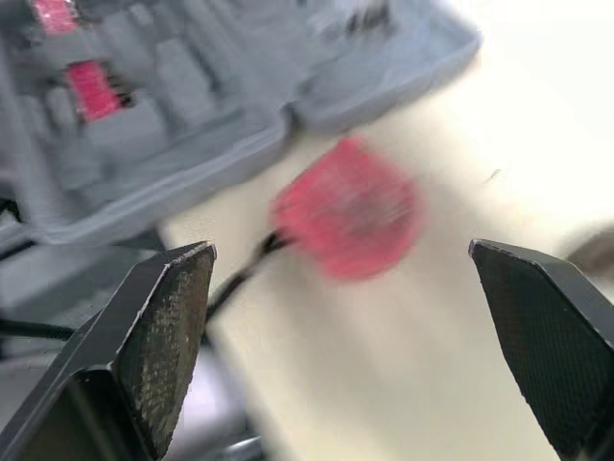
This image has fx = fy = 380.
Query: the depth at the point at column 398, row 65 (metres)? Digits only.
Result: 0.208
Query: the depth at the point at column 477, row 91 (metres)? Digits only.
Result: 0.207
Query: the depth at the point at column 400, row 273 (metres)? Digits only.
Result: 0.160
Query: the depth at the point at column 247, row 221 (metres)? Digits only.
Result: 0.171
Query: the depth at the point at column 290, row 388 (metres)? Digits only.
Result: 0.138
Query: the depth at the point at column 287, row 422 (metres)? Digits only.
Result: 0.132
